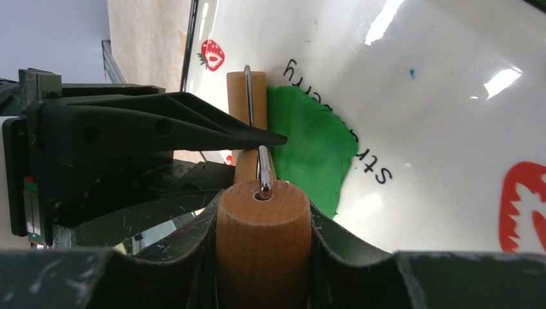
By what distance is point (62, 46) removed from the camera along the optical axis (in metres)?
0.615

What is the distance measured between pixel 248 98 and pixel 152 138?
0.083m

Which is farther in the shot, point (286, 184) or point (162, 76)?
point (162, 76)

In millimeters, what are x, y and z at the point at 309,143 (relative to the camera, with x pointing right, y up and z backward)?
(27, 10, -205)

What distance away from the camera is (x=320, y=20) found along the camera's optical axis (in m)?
0.172

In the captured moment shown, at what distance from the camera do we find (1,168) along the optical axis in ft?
0.343

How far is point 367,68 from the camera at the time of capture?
0.156 metres

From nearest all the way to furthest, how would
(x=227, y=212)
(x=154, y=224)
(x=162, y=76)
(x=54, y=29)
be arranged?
(x=227, y=212) < (x=154, y=224) < (x=162, y=76) < (x=54, y=29)

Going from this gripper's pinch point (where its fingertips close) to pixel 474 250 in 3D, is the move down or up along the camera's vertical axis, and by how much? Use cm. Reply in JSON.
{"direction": "down", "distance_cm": 2.7}

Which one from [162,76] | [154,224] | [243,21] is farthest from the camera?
[162,76]

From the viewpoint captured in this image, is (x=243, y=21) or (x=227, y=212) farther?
(x=243, y=21)

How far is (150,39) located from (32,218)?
1.203 ft

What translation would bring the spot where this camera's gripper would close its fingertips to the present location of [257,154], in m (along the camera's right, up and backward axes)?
(-0.006, 0.021, -0.018)

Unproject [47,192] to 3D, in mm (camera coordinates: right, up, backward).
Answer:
(-88, -14, -108)

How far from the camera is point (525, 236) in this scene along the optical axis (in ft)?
0.392

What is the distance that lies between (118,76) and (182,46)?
1.225ft

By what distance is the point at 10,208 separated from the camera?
0.357ft

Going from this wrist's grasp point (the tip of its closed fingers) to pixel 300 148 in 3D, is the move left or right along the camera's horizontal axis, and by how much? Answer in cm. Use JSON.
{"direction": "right", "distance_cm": 2.5}

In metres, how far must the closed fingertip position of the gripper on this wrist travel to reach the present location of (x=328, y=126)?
0.069

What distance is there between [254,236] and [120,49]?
611 millimetres

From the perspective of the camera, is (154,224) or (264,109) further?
(264,109)

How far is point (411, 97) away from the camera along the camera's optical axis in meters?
0.141

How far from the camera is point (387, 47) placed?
0.144 meters

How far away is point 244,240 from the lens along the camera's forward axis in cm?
8.3

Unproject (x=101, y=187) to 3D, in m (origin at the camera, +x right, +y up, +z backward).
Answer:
(-0.085, -0.015, -0.137)

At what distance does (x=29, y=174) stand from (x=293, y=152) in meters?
0.160

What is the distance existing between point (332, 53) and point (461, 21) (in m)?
0.069
